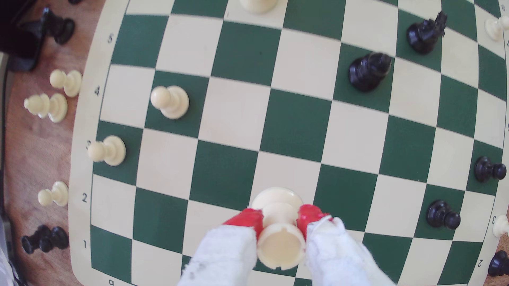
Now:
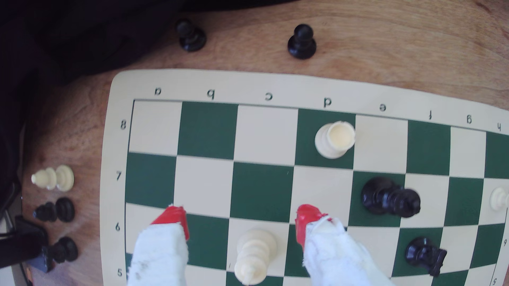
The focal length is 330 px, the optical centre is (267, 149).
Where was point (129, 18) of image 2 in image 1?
out of view
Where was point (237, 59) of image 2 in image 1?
out of view
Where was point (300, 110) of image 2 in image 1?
out of view
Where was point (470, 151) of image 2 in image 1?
out of view
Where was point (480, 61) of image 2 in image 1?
out of view
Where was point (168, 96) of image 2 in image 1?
out of view
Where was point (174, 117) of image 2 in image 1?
out of view
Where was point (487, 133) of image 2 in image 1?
out of view
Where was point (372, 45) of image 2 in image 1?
out of view
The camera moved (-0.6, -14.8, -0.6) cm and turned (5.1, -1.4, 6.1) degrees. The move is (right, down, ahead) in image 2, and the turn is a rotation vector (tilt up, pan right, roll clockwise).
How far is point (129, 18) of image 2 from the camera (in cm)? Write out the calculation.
Same point in image 1: out of view, so can't triangulate
Depth ≈ 16.7 cm
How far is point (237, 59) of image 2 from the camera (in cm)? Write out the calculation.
Same point in image 1: out of view, so can't triangulate
Depth ≈ 21.2 cm
